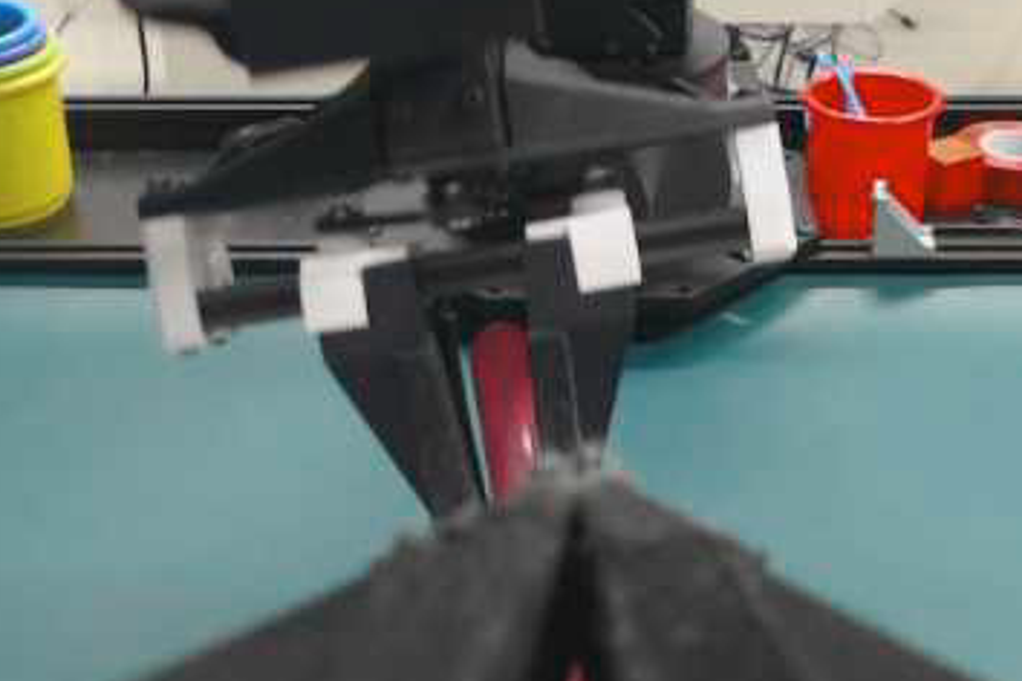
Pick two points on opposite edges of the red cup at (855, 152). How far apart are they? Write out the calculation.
Actual span ≈ 5.6 cm
Opposite edges: (807, 143), (929, 166)
Span in the image = sqrt((929 - 807)^2 + (166 - 143)^2) = 124 px
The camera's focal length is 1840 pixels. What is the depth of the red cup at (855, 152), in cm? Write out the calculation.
Depth = focal length * actual span / span in the image = 1840 * 5.6 / 124 = 83.1 cm
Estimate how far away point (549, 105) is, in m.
0.39
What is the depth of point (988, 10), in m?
3.34
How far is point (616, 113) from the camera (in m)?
0.39
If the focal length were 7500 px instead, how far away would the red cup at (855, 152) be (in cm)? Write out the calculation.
Depth = focal length * actual span / span in the image = 7500 * 5.6 / 124 = 338.7 cm
